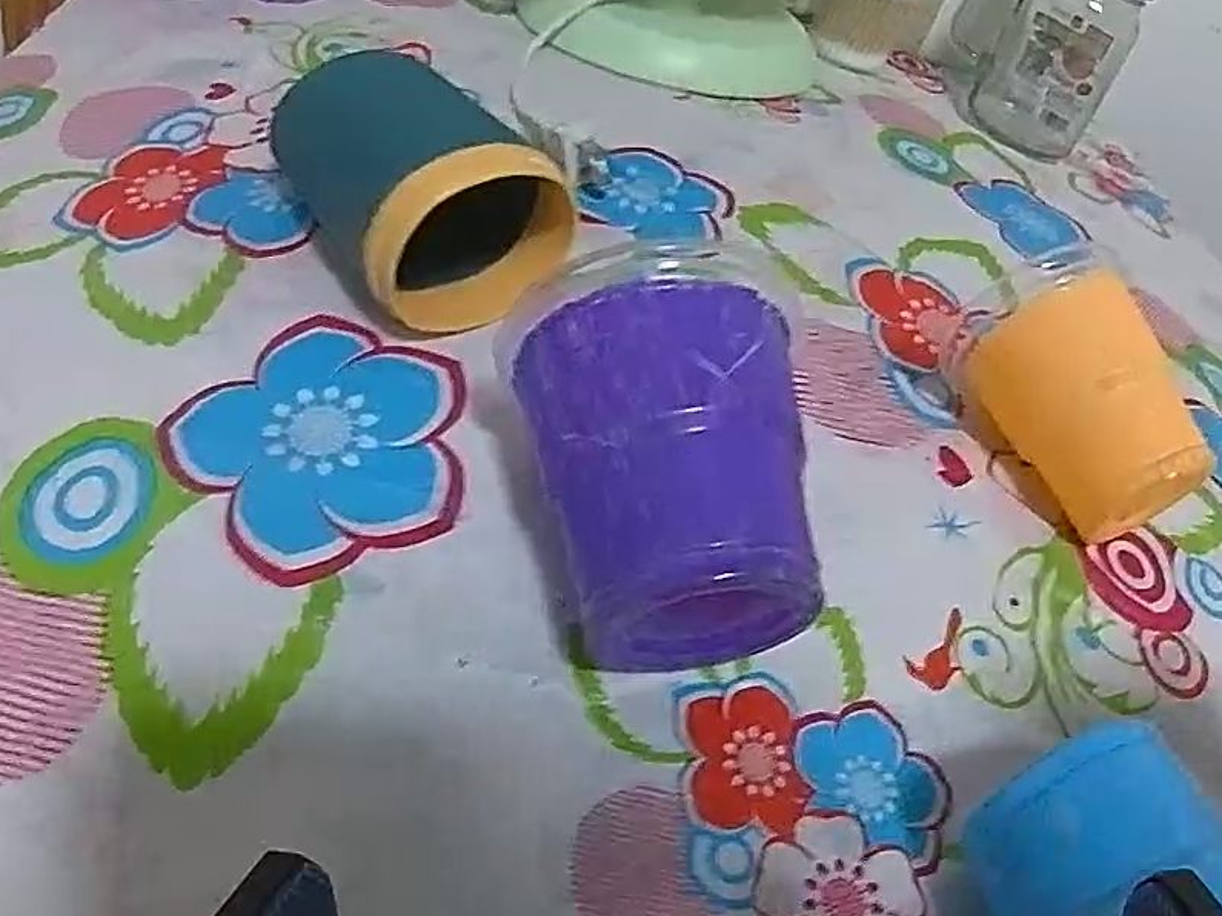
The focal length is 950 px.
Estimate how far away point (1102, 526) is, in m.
0.287
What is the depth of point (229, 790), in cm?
17.5
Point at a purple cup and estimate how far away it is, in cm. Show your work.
Position in the image: (666, 472)
Edges: (547, 503), (803, 436)
Size in the image = sqrt((803 - 547)**2 + (503 - 436)**2) = 265 px
Physical size ~ 5.8 cm
Distance = focal length * physical size / size in the image = 950 * 5.8 / 265 = 20.8 cm
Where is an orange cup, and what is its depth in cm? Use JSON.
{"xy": [1096, 411], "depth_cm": 27.1}
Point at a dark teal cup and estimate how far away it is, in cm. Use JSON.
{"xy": [420, 195], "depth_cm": 22.9}
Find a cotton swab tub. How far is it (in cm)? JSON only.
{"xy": [873, 3], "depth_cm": 48.9}
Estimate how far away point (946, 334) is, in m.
0.352
